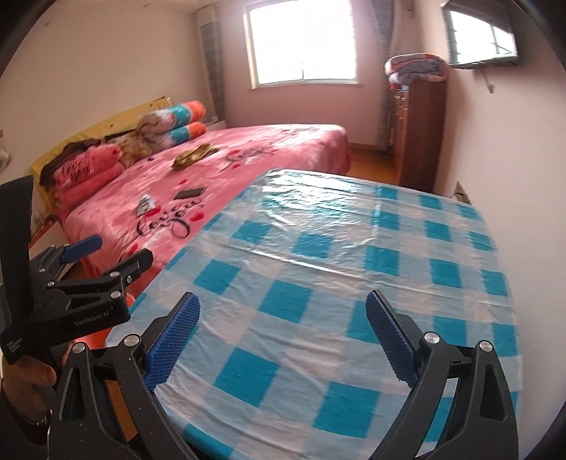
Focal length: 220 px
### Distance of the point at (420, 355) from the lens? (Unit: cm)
about 6.4 cm

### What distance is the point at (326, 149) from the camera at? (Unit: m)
about 1.192 m

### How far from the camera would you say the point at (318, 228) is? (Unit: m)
about 0.382 m

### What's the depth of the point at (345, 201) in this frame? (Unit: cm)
about 44.5 cm

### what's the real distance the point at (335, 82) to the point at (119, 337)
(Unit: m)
about 2.874 m

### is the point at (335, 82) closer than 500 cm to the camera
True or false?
true

